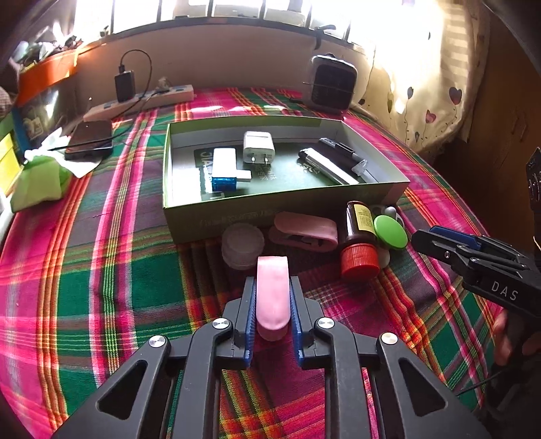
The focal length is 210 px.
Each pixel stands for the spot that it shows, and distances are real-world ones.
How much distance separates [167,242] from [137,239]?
27mm

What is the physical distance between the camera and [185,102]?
353 mm

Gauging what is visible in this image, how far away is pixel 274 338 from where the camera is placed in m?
0.103

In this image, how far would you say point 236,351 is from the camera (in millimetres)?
67

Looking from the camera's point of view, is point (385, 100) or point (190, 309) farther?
point (385, 100)

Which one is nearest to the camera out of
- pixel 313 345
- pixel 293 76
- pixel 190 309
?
pixel 313 345

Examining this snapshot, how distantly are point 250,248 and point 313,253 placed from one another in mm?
53

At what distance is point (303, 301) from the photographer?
9.5 cm

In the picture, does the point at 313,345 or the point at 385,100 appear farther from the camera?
the point at 385,100

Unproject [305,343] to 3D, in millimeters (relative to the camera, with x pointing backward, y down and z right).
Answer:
(-71, 44, 14)

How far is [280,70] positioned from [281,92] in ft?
0.280

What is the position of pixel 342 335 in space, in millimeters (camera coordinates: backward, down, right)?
(-69, 41, 28)

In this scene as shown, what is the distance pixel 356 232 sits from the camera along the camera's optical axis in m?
0.135

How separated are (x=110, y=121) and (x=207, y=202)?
0.346m

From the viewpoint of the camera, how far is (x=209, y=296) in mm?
122

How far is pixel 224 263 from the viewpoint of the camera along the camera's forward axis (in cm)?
13.9

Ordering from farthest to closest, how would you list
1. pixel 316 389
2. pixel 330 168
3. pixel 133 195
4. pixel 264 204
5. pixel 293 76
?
1. pixel 293 76
2. pixel 330 168
3. pixel 133 195
4. pixel 264 204
5. pixel 316 389

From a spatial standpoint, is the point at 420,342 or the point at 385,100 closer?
the point at 420,342

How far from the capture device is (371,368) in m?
0.061

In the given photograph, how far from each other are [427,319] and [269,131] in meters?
0.272

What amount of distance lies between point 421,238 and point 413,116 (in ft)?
1.990

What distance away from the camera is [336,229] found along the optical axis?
14.5 centimetres

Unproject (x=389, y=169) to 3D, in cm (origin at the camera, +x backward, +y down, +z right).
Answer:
(-21.8, -7.4, 14.6)
